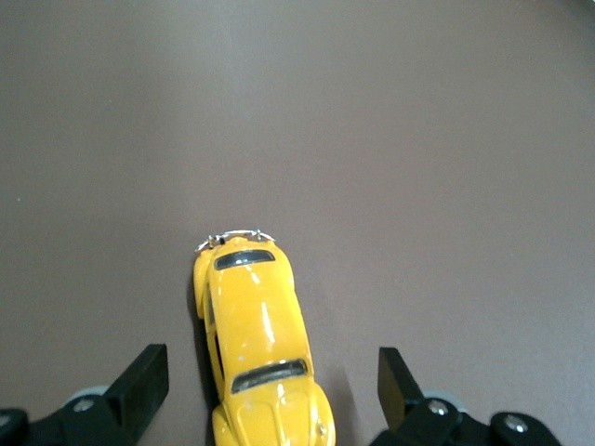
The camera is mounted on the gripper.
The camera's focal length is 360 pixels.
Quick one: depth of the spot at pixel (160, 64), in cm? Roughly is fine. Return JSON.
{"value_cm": 25}
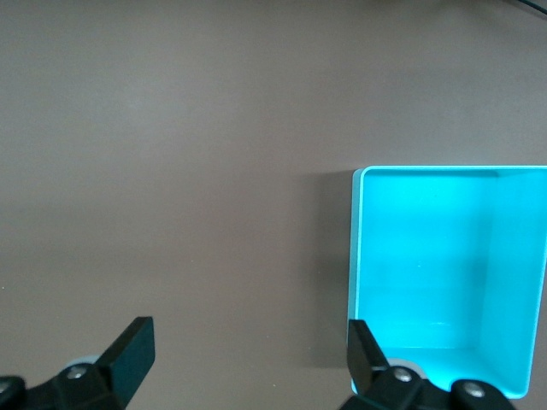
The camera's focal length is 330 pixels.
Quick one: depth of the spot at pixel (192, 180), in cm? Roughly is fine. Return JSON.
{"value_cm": 52}
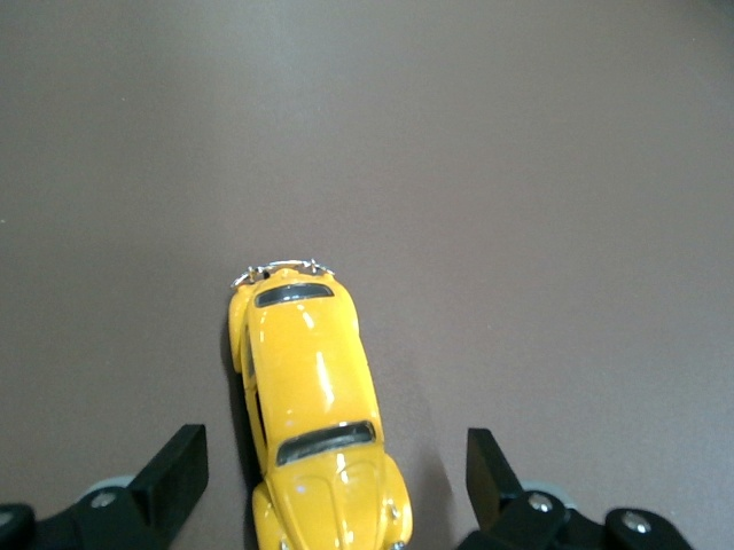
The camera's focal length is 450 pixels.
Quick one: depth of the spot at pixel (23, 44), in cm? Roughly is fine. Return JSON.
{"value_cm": 22}
